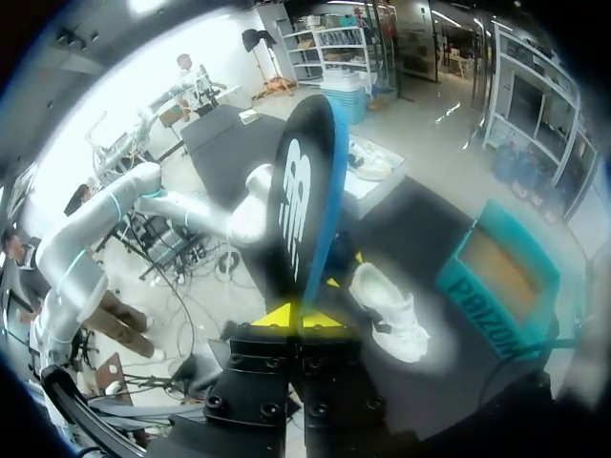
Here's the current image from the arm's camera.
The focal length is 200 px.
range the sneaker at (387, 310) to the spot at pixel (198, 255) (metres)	1.8
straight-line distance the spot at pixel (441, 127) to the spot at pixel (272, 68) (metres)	3.8
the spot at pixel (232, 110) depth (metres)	1.8
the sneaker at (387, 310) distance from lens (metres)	0.4
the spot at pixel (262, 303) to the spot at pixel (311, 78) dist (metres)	5.0
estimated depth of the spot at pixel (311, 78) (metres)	3.9
